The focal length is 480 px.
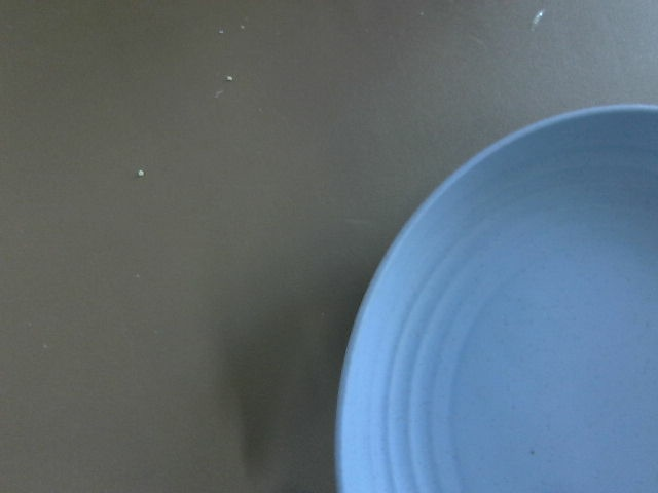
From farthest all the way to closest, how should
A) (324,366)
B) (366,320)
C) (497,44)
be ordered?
(497,44) > (324,366) > (366,320)

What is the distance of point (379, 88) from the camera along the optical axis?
18.9cm

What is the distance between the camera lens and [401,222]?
18.4 cm

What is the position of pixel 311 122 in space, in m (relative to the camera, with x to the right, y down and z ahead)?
(-0.007, -0.049, 0.184)

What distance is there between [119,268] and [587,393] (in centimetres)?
17.8

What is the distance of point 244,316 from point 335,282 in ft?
0.116

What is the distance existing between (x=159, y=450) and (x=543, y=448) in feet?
0.448

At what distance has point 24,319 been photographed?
6.38 inches

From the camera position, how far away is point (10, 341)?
16.1 centimetres

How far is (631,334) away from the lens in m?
0.185

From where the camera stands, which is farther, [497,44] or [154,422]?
[497,44]

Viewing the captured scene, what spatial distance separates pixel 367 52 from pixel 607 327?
14.2 centimetres

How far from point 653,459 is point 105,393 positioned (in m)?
0.201

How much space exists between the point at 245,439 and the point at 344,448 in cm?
4.1

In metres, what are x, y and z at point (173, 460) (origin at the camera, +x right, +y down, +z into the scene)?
(-0.053, 0.072, 0.163)

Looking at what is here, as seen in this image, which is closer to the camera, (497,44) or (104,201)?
(104,201)

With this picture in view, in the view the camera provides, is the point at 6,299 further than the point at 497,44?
No

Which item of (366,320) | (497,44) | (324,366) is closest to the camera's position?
(366,320)

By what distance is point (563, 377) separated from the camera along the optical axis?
179 mm

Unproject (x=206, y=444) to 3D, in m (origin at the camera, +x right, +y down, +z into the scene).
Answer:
(-0.042, 0.067, 0.165)

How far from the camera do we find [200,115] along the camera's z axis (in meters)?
0.179

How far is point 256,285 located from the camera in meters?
0.174

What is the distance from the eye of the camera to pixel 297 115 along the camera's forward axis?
0.602 feet
